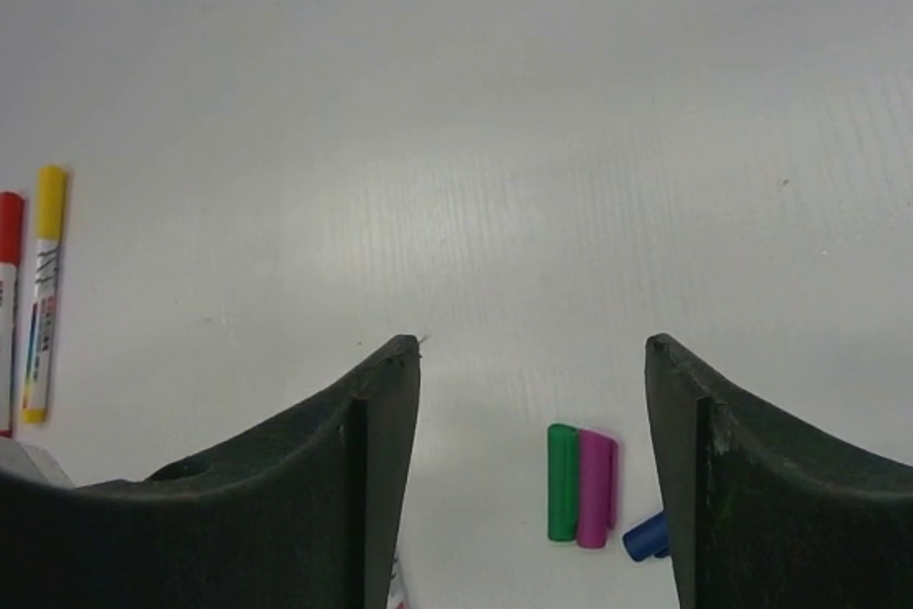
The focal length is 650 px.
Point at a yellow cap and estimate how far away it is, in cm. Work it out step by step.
Position in the image: (53, 174)
Edge pixels: (49, 238), (52, 166)
Size in the image = √((52 - 49)² + (238 - 166)²) = 72 px
Real size ≈ 4.1 cm
Distance from the camera = focal length · real size / size in the image = 650 · 4.1 / 72 = 37.0 cm
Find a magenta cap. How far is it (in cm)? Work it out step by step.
Position in the image: (596, 522)
Edge pixels: (596, 547), (598, 434)
Size in the image = √((598 - 596)² + (547 - 434)²) = 113 px
Real size ≈ 4.0 cm
Distance from the camera = focal length · real size / size in the image = 650 · 4.0 / 113 = 23.0 cm
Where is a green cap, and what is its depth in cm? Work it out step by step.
Position in the image: (564, 453)
Edge pixels: (562, 424), (564, 540)
Size in the image = √((564 - 562)² + (540 - 424)²) = 116 px
Real size ≈ 4.2 cm
Distance from the camera = focal length · real size / size in the image = 650 · 4.2 / 116 = 23.5 cm
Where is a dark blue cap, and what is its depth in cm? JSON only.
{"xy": [644, 542], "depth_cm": 22.5}
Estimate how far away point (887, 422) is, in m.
0.212
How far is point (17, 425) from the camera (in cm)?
34.6
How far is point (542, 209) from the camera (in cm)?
26.5
